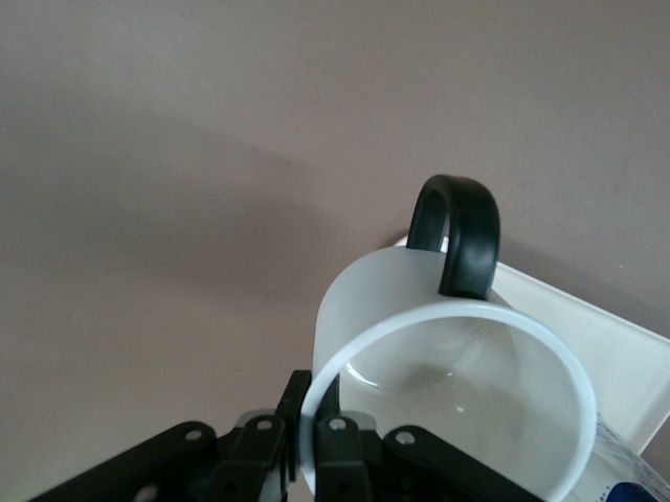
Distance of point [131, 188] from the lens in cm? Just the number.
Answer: 33.5
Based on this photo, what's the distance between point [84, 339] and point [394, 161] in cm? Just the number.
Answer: 31.9
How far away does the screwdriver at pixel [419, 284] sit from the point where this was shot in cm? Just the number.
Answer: not in the image
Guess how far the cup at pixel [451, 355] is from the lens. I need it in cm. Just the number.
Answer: 20.1
